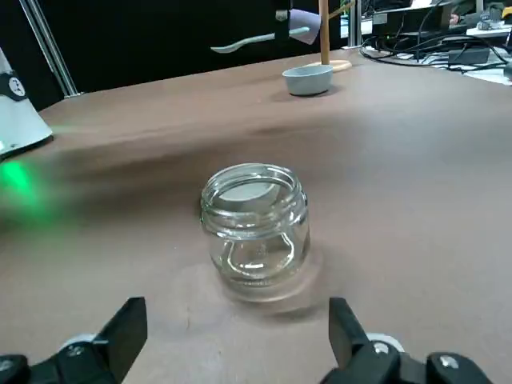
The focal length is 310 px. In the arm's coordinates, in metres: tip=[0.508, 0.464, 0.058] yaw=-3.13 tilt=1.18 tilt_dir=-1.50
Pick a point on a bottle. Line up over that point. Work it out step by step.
Bottle: pixel (254, 229)
Spot straight below the gripper: (256, 367)
Offset right in the picture ≈ 0.005 m
Offset up in the picture ≈ 0.082 m
Picture right, in the arm's axes = (cos(yaw), sin(yaw)) = (cos(-3.13), sin(-3.13)) = (-1.000, -0.012)
Picture up, in the arm's axes = (-sin(yaw), cos(yaw)) = (0.012, -1.000)
Move = offset right × picture right + offset up × picture up = 0.005 × (-1.000, -0.012) + 0.082 × (0.012, -1.000) = (-0.004, -0.082) m
Goal = tip + move = (0.508, 0.464) + (-0.004, -0.082) = (0.504, 0.382) m
Length of the move = √((-0.004)² + (-0.082)²) = 0.082 m
Already lined up (within 0.02 m)? 0.082 ≥ 0.02, so no
